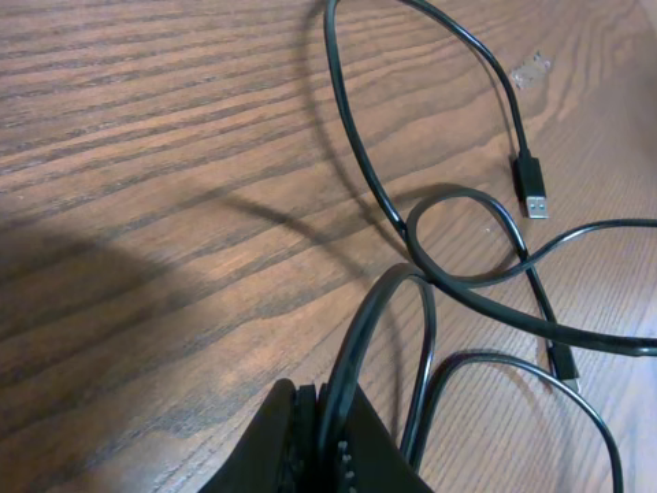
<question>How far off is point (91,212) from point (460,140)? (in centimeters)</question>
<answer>19.8 cm.</answer>
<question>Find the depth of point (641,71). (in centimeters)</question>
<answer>55.3 cm.</answer>
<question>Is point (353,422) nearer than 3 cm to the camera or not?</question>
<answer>No.</answer>
